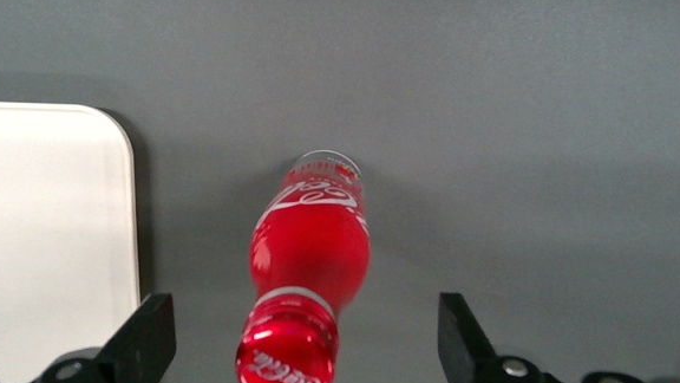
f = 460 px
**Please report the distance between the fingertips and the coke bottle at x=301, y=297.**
It measures 2.0 cm.

